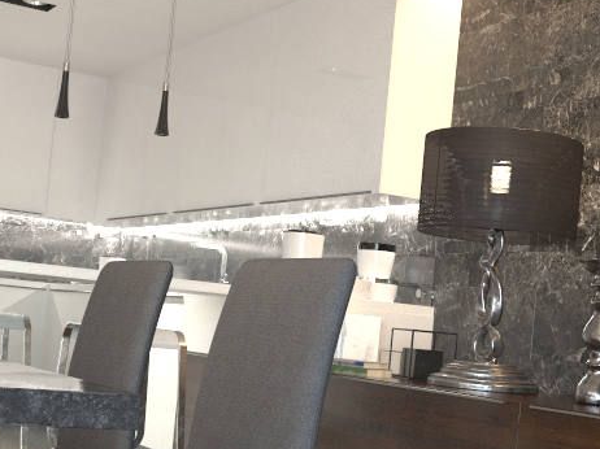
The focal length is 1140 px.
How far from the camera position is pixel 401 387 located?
4.01 meters

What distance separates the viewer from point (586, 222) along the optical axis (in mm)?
4342

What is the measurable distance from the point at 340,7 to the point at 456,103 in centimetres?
76

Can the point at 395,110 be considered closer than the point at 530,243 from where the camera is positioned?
No

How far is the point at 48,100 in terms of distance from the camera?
8.04 meters

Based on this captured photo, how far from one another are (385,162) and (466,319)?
0.77m

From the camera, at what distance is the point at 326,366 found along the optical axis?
168cm

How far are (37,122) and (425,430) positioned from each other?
4.89 metres

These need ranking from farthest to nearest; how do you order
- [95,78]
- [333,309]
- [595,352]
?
1. [95,78]
2. [595,352]
3. [333,309]

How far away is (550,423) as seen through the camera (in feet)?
11.0

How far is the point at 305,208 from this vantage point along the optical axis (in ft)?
19.3

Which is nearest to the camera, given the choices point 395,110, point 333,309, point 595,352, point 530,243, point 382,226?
point 333,309

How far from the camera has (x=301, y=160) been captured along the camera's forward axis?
5.62 metres

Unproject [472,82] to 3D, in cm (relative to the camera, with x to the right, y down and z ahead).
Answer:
(76, -62, 509)

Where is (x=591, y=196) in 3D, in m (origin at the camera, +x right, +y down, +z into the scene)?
(1.11, -0.10, 4.34)

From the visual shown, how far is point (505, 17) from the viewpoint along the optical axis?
4939 mm

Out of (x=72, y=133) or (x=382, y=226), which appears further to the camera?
(x=72, y=133)

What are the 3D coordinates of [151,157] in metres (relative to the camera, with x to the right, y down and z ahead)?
(-0.95, -0.42, 7.35)

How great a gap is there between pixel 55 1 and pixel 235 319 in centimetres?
477

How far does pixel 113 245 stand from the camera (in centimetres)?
858

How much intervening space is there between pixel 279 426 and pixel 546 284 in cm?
296

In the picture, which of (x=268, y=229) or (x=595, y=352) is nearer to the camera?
(x=595, y=352)

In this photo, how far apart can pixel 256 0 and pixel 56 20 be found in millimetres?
1431
